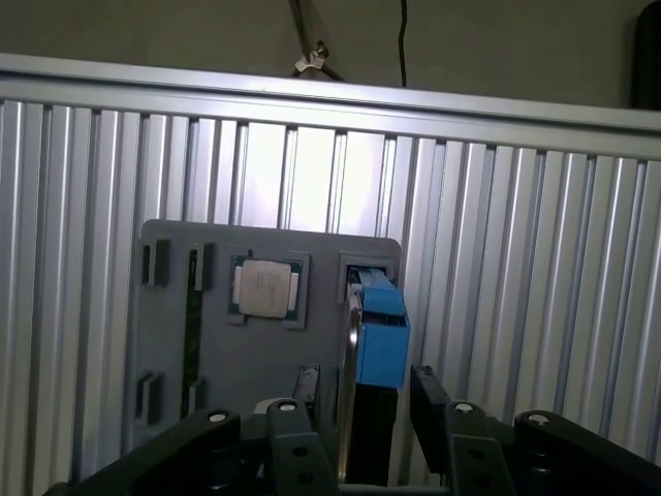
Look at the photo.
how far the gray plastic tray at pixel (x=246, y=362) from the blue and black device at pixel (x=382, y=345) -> 18.1 cm
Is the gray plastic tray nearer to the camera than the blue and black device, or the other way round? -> the blue and black device
